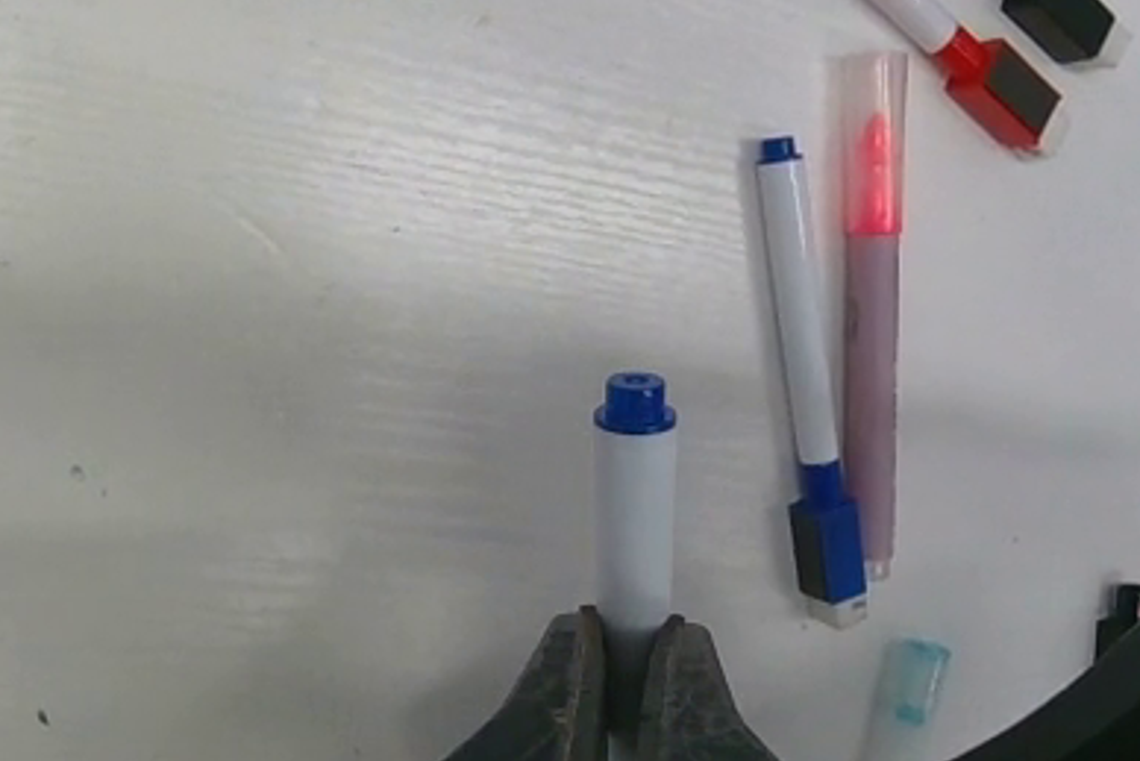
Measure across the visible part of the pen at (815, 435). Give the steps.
Actual size ≈ 10.9 cm
Opposite edges: (782, 140), (837, 628)
Apparent size = √((837 - 782)² + (628 - 140)²) = 491 px
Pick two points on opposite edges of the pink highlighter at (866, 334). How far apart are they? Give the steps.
Actual size ≈ 10.6 cm
Opposite edges: (862, 533), (874, 54)
Apparent size = √((874 - 862)² + (533 - 54)²) = 479 px
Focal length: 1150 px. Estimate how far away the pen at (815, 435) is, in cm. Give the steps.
Depth = focal length × actual size / apparent size = 1150 × 10.9 / 491 = 25.5 cm
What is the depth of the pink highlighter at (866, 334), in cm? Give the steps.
Depth = focal length × actual size / apparent size = 1150 × 10.6 / 479 = 25.4 cm
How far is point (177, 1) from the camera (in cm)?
18.8
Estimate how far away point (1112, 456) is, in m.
0.315
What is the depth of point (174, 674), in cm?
21.1
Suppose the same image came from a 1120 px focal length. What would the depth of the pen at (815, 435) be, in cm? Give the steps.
Depth = focal length × actual size / apparent size = 1120 × 10.9 / 491 = 24.9 cm
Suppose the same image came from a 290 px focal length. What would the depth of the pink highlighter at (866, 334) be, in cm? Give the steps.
Depth = focal length × actual size / apparent size = 290 × 10.6 / 479 = 6.4 cm
